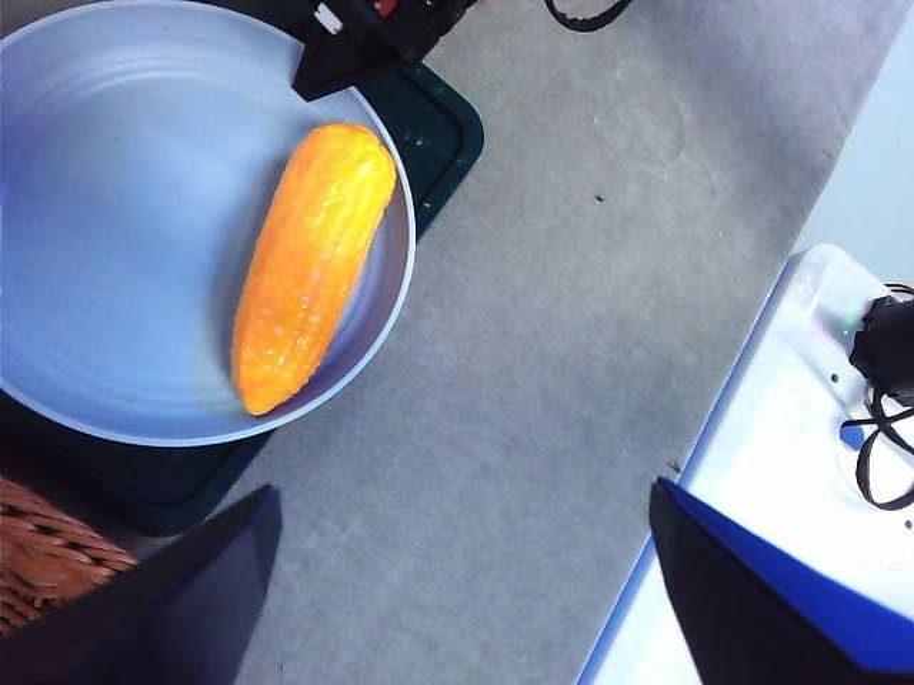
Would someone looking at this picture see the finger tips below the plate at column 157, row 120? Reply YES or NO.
YES.
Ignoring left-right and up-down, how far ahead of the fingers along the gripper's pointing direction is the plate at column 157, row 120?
Looks like 9.0 inches.
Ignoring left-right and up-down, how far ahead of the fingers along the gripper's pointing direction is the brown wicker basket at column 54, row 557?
Looks like 3.3 inches.
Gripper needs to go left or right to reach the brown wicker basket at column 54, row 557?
Left, no doubt.
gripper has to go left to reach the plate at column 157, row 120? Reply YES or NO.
YES.
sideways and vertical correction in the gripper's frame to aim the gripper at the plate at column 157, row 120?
Move the gripper 6.0 inches to the left and 2.4 inches up.
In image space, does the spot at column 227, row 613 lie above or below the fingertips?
The spot at column 227, row 613 appears below the fingertips in the image.
